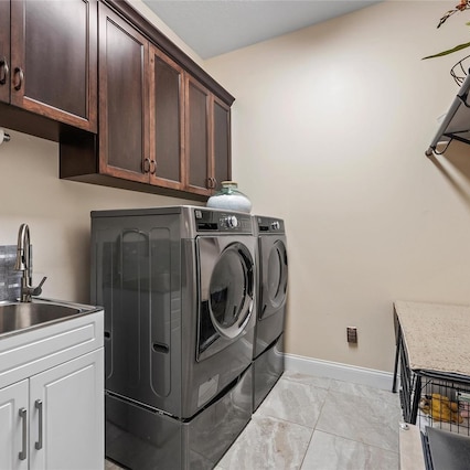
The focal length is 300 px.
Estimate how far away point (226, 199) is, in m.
2.209
